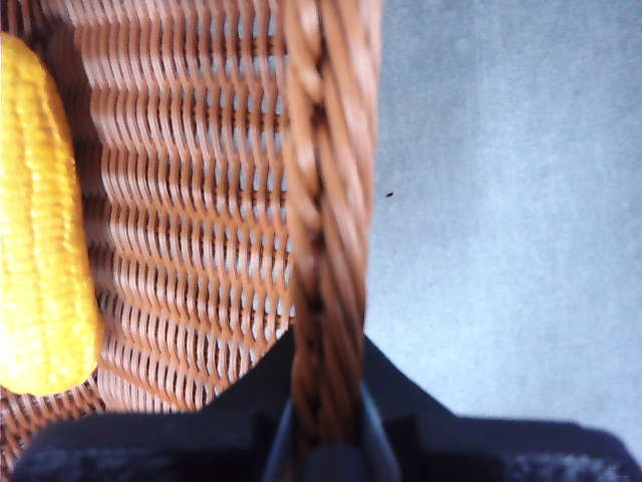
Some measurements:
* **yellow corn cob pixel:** (40, 222)
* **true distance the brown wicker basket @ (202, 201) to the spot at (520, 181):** 20.7 cm
